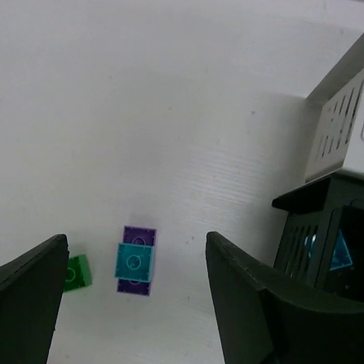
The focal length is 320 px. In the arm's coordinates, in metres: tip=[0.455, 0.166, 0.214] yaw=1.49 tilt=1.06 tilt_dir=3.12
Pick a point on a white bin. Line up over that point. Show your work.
White bin: pixel (342, 123)
Spot straight below the gripper: (161, 250)
Gap right in the picture: about 0.144 m
Gap up in the picture: about 0.091 m
Picture right, in the arm's axes = (cos(yaw), sin(yaw)) = (cos(1.49), sin(1.49)) = (0.081, 0.997)
Picture up, in the arm's axes = (-sin(yaw), cos(yaw)) = (-0.997, 0.081)
Move = gap right * picture right + gap up * picture up = 0.144 * (0.081, 0.997) + 0.091 * (-0.997, 0.081) = (-0.079, 0.151) m
Target = tip + move = (0.455, 0.166) + (-0.079, 0.151) = (0.376, 0.317) m
Distance to move = sqrt((-0.079)^2 + 0.151^2) = 0.170 m
Lined up to begin with (within 0.02 m)? 0.170 >= 0.02, so no
